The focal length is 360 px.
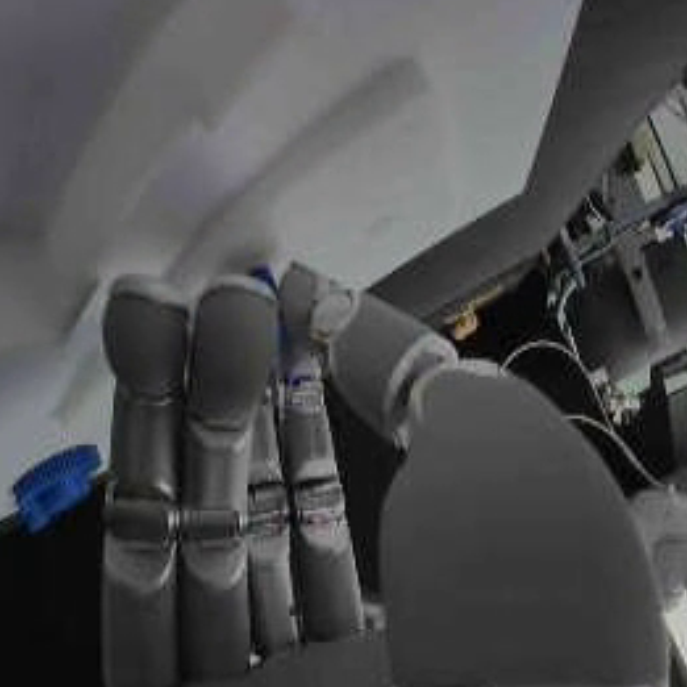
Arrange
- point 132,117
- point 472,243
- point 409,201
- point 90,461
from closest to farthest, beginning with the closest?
1. point 132,117
2. point 409,201
3. point 90,461
4. point 472,243

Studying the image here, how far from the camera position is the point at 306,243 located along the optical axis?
13.9 centimetres

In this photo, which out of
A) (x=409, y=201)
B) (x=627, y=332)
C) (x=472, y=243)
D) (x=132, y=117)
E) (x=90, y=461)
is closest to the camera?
(x=132, y=117)

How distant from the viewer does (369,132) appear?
0.096 meters

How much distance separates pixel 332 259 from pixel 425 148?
6.4 cm

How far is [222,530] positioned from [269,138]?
7.6cm

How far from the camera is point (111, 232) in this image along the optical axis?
0.238 feet

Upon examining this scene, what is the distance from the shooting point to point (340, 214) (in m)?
0.132

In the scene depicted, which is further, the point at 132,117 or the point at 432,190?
the point at 432,190

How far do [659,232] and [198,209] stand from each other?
154.3 centimetres

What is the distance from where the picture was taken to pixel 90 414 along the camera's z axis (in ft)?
0.507

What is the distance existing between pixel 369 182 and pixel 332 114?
4.0cm

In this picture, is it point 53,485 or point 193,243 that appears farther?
point 53,485

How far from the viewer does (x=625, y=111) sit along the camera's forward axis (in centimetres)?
15.2

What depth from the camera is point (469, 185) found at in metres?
0.167

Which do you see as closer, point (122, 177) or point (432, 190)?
point (122, 177)

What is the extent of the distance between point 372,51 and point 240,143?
0.033 meters

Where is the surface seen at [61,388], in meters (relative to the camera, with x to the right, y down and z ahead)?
(-0.112, 0.009, 0.115)

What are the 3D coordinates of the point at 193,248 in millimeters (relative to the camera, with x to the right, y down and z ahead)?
(-44, -24, 100)

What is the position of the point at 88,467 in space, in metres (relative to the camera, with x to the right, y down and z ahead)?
(-0.163, 0.055, 0.185)

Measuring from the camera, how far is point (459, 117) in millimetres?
108

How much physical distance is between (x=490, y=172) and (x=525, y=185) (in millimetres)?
66

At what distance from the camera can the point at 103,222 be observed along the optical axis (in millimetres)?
69
